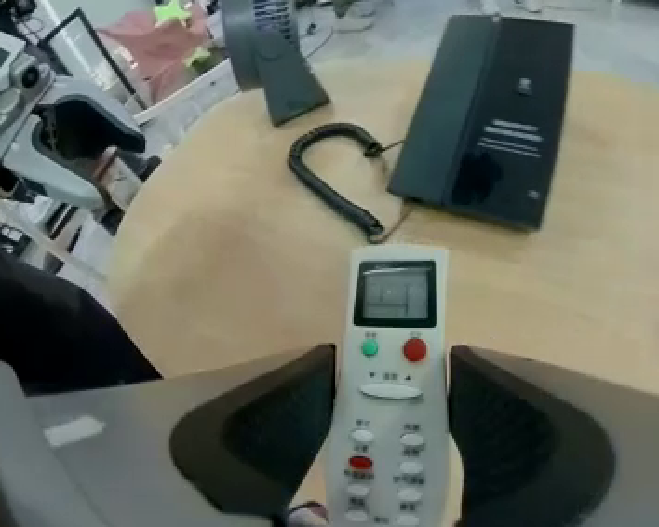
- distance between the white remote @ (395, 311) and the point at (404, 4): 2576 mm
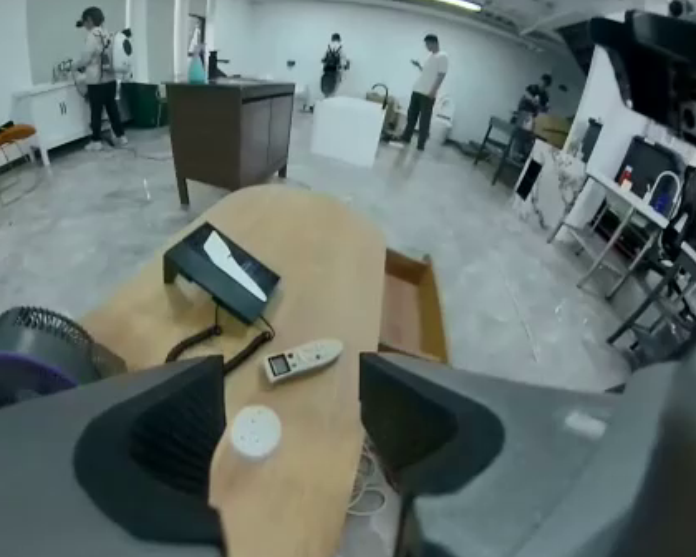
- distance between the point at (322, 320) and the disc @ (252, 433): 242 mm
